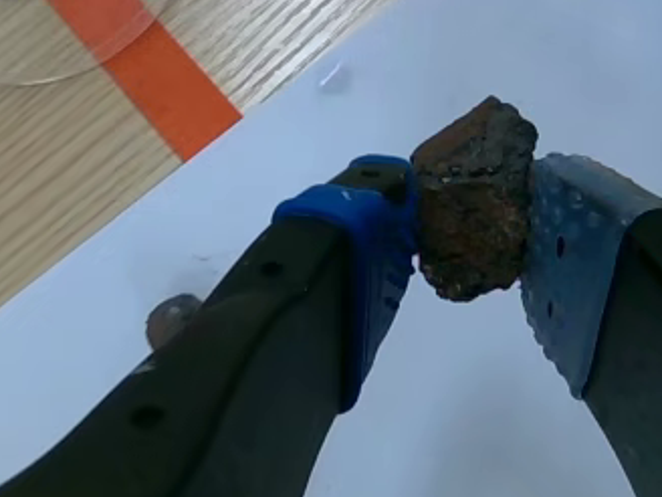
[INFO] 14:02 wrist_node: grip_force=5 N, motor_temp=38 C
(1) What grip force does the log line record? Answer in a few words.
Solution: 5 N
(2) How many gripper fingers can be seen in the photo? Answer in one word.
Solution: Two
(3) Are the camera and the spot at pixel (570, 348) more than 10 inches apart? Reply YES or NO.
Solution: NO
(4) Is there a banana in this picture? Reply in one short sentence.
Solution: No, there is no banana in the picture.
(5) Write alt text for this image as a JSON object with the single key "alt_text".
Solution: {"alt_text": "A gripper holding a rough brown rock above a white surface, with wood grain and an orange strip in the corner."}
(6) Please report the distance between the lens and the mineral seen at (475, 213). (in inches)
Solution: The mineral seen at (475, 213) sits about 5.3 inches away.
